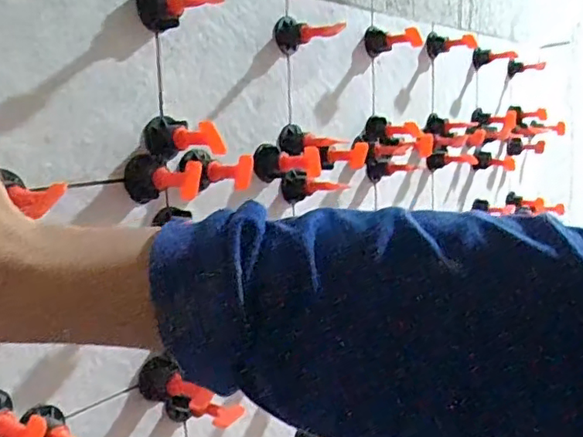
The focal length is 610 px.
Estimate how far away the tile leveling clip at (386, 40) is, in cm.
65.4
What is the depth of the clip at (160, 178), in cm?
41.6
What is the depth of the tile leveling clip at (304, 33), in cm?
54.0
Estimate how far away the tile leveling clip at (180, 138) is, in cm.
42.9
